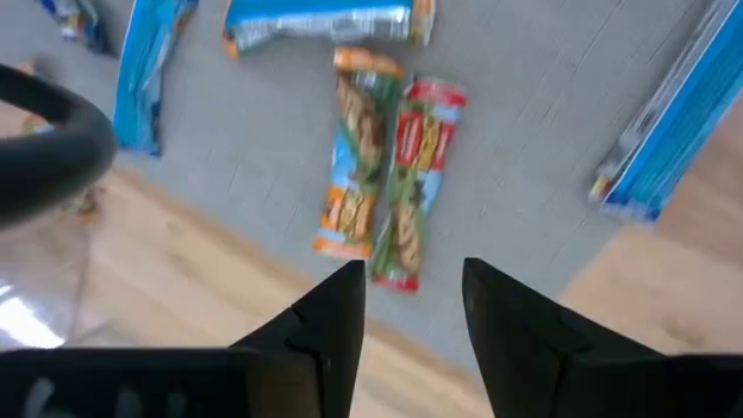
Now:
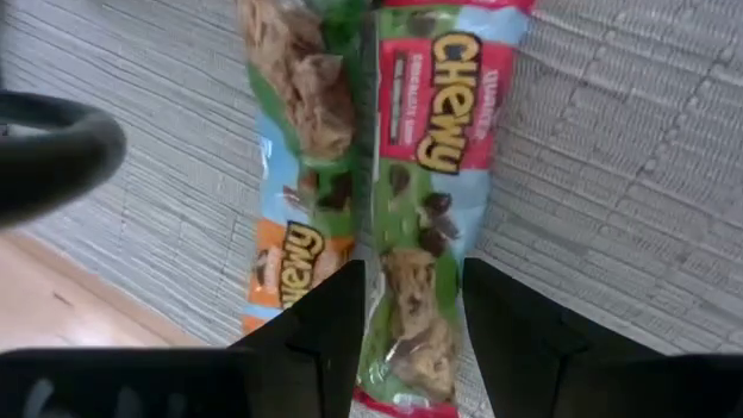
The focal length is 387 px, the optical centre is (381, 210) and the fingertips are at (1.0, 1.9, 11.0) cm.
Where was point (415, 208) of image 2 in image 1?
[409, 185]
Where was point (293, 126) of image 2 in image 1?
[358, 146]
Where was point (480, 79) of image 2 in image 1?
[440, 136]
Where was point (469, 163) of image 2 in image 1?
[433, 168]
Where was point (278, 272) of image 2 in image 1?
[338, 212]
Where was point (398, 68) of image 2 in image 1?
[406, 126]
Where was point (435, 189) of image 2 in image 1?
[418, 178]
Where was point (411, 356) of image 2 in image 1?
[400, 252]
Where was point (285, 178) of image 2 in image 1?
[348, 167]
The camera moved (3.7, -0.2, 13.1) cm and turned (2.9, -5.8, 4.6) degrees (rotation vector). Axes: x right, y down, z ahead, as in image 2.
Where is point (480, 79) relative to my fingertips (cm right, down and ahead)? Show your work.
Match in image 1: (440, 136)
Lens distortion: small
Corrected for the turn = (440, 136) rotated by (-2.9, 5.8, -4.6) degrees = (475, 149)
Disparity in y = 149 − 79 = 70 px
Pixels from centre = 149 − 210 = -61 px
Depth = (focal length × move down − pixels from centre × move ahead) ÷ disparity = (387 × (-0.2) − (-61) × 13.1) ÷ 70 = (-77.4 − (-799.1)) ÷ 70 = 721.7 ÷ 70 = 10.3 cm
Right of the camera = (x − centre x) × depth ÷ focal length = (480 − 381) × 10.3 ÷ 387 = 2.6 cm
Down from the camera = (y − centre y) × depth ÷ focal length = (79 − 210) × 10.3 ÷ 387 = -3.5 cm
Offset = (right, down, depth) − fingertips = (2.6, -3.5, 10.3) − (1.0, 1.9, 11.0) = (1.6, -5.4, -0.7) cm
Would the fingertips close on that exact spot? no
